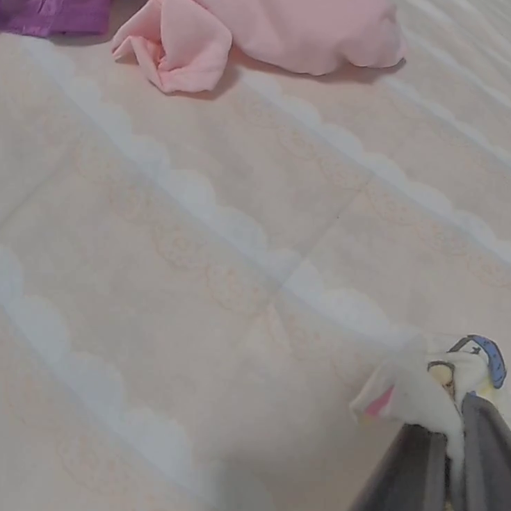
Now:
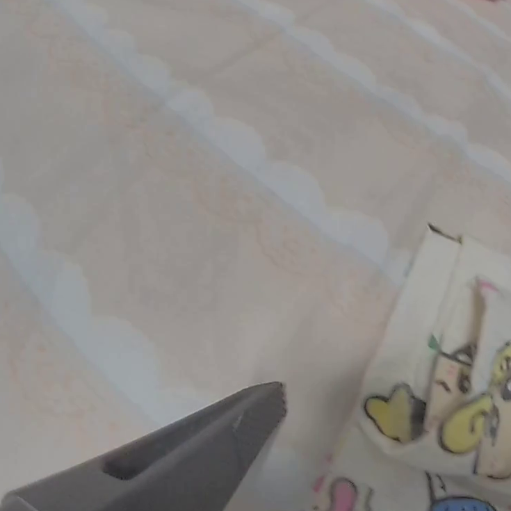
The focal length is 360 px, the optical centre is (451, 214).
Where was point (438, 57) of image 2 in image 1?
[193, 256]
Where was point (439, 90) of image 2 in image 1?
[167, 346]
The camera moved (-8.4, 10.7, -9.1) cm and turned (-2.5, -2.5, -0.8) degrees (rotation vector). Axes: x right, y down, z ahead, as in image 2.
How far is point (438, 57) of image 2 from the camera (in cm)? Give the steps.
In image 1: (193, 256)
Lens distortion: too large to triangulate
Estimated depth ~ 21.4 cm
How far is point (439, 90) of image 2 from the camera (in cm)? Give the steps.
In image 1: (167, 346)
Lens distortion: too large to triangulate
Estimated depth ~ 19.5 cm
